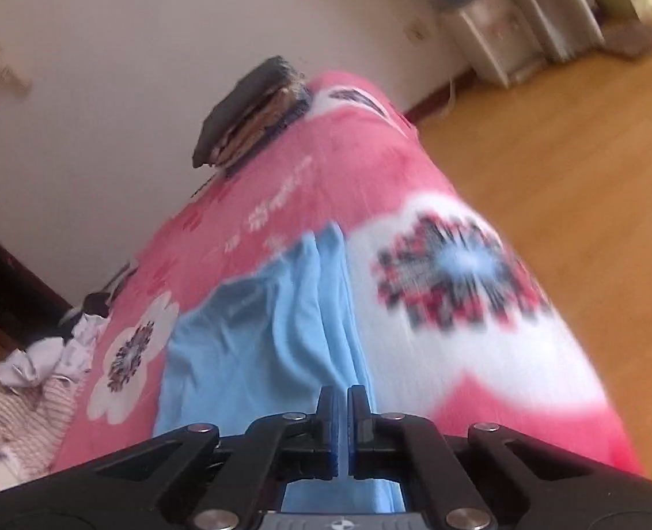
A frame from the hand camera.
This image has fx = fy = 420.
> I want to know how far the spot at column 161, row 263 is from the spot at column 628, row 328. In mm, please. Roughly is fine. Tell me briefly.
Roughly 914 millimetres.
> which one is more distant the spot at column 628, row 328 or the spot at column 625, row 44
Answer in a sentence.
The spot at column 625, row 44 is the more distant one.
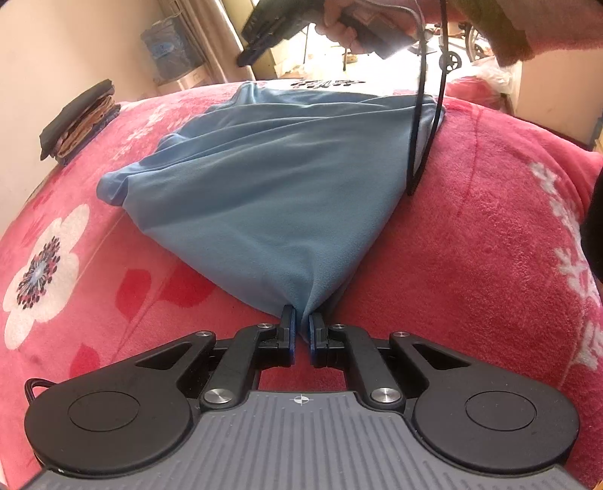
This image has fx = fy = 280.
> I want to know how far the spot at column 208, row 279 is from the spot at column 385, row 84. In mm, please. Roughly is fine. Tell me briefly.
Roughly 309 millimetres.
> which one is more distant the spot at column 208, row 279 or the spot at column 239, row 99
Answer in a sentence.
The spot at column 239, row 99 is the more distant one.
